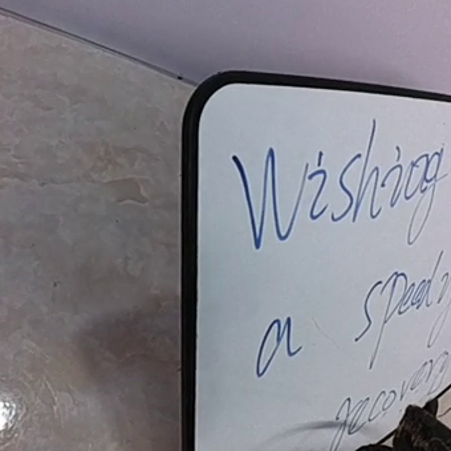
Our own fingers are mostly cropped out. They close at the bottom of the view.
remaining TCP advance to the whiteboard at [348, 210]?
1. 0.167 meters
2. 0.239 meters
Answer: 1
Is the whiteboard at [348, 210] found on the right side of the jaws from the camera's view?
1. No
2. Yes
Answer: 2
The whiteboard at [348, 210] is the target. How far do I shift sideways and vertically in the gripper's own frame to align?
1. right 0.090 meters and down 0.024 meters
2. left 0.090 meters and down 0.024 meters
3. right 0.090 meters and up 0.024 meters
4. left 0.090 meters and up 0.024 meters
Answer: 1
